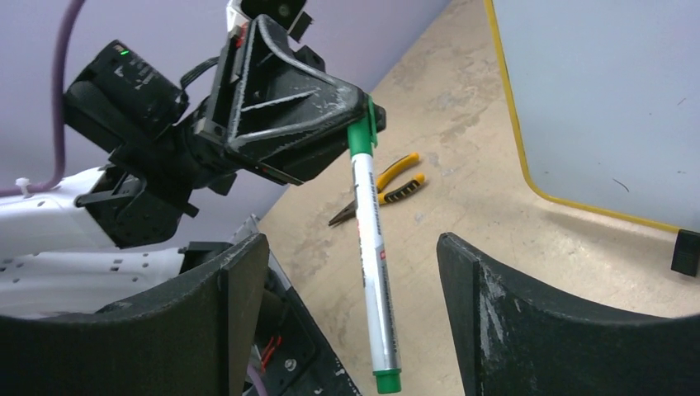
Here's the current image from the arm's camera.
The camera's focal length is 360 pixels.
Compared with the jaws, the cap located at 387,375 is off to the right.
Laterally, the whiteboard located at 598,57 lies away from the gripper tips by 150 mm right.
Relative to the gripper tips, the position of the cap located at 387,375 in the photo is lower.
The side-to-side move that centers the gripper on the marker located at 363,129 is 5 mm right.
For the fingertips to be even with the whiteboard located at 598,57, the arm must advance 130 mm.
